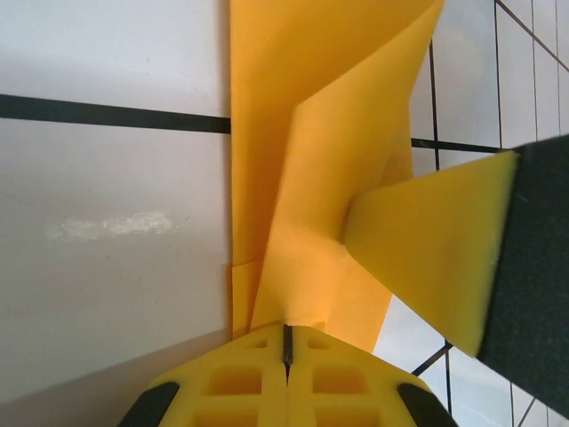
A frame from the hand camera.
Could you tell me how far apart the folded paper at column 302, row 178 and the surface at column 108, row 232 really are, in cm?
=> Roughly 4.5cm.
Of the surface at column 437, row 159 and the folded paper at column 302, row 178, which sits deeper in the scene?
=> The surface at column 437, row 159.
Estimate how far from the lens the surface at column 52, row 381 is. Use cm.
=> Roughly 6.3cm.
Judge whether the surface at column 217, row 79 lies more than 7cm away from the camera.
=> Yes.
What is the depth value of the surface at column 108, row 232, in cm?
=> Roughly 6.9cm.
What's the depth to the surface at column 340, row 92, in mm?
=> Roughly 85mm.
